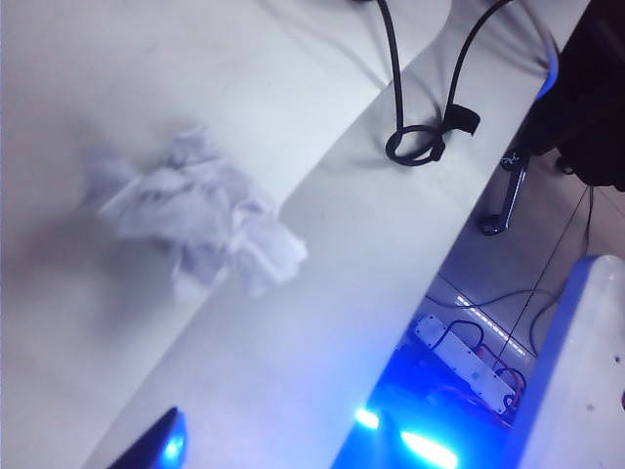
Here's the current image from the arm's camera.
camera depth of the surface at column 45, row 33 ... 20.4 centimetres
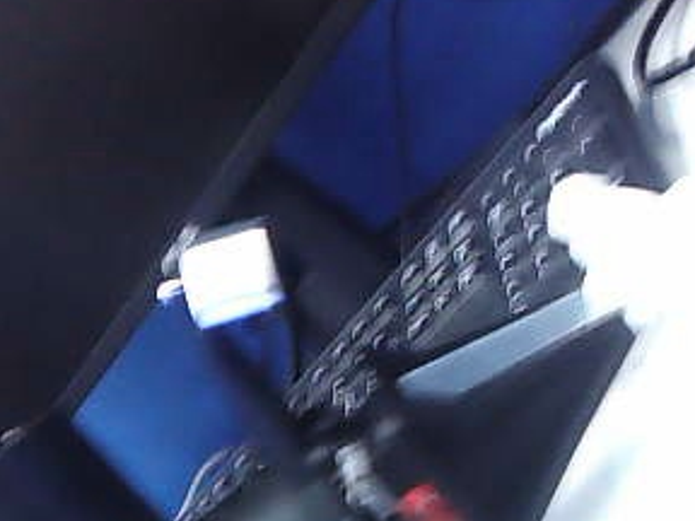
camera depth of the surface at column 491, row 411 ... 32.2 centimetres
